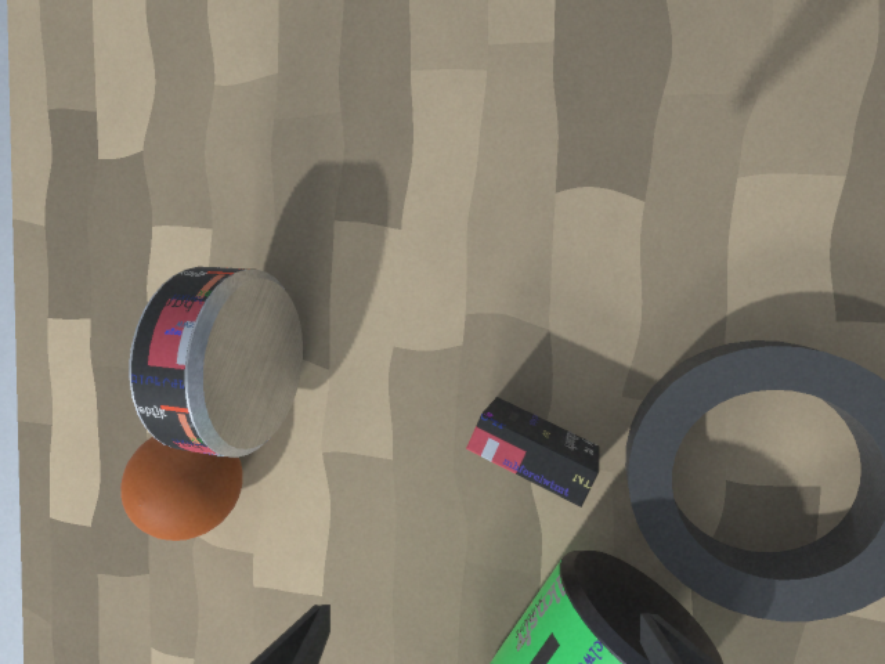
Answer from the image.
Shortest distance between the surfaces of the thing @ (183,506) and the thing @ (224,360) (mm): 6
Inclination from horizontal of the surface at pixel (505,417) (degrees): 89
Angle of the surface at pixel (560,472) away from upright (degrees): 90
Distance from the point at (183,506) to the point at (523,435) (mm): 163
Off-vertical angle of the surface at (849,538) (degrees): 0
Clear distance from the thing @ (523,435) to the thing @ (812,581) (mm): 12
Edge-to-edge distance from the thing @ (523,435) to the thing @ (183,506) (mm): 126
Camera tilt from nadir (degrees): 16
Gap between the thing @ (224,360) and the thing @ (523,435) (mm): 97
